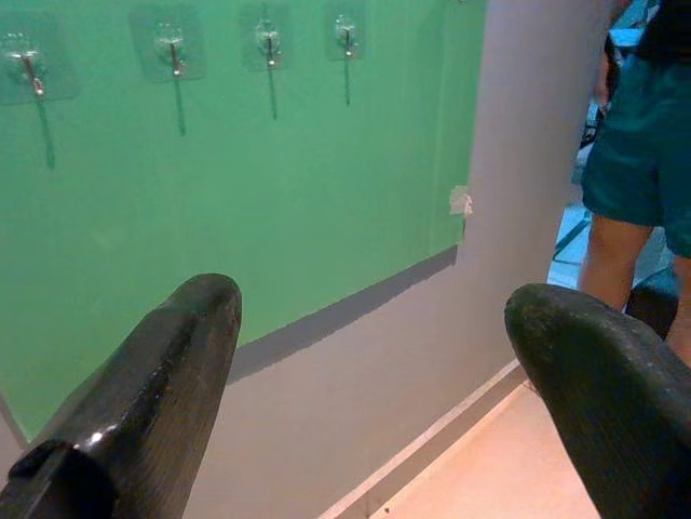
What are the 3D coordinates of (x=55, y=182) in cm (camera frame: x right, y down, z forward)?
(-21.3, -5.5, 32.0)

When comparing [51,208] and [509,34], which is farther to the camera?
[509,34]

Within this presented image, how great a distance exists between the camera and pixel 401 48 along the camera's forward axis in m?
0.481

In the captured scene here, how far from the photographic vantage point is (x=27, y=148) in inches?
11.95

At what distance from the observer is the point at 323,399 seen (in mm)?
643

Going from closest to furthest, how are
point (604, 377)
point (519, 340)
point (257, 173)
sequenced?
point (604, 377) → point (519, 340) → point (257, 173)

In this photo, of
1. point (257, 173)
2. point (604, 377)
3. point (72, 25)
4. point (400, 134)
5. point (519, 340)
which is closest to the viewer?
point (604, 377)

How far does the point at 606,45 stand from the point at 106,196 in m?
0.903

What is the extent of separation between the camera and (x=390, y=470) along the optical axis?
0.850 meters

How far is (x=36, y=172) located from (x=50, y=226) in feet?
0.133

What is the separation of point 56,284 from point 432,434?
2.516 feet

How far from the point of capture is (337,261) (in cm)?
53.5

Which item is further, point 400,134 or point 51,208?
point 400,134

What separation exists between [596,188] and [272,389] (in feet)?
2.415

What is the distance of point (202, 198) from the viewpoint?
1.294 ft

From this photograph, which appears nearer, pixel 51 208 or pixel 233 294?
pixel 233 294

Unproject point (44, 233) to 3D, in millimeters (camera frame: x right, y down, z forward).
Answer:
(-225, -19, 326)

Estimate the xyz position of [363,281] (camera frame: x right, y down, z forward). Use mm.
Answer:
(20, 30, 581)

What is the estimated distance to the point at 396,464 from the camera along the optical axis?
0.857 m

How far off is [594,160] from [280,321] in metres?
0.726

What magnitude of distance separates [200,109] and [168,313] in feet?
1.093

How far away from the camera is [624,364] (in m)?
0.068

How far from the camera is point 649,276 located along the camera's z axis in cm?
102.1
